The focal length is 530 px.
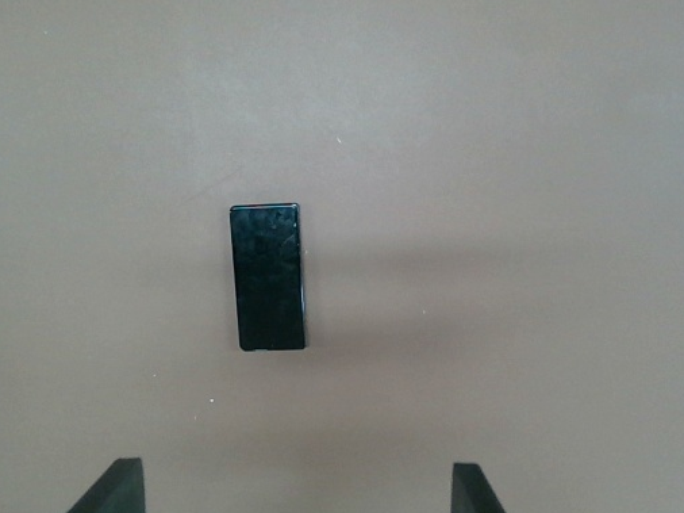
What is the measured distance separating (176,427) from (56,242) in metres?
0.239

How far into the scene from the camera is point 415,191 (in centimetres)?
55.1

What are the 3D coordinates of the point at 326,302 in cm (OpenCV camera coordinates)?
(-1.7, 5.0, 56.6)

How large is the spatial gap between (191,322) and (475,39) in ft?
1.360

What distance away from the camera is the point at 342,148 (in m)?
0.543

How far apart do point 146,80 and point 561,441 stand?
59.8 cm

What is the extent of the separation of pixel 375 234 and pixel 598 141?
0.819 feet

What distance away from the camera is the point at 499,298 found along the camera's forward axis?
1.865 ft

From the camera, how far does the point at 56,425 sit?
0.578 m

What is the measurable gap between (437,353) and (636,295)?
226 mm

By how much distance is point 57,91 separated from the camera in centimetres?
52.9

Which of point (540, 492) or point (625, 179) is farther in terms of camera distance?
point (540, 492)

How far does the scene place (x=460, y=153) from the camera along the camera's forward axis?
1.794 ft

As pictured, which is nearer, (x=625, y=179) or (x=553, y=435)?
(x=625, y=179)

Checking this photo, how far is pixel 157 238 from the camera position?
55.2 cm

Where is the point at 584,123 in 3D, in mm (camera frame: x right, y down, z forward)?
(249, -136, 545)

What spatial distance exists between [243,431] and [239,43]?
412 mm

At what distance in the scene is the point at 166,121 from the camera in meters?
0.536

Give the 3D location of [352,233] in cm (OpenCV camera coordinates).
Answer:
(1.1, -2.4, 55.6)

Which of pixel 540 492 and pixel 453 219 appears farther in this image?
pixel 540 492

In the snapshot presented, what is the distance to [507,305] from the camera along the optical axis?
1.869 ft
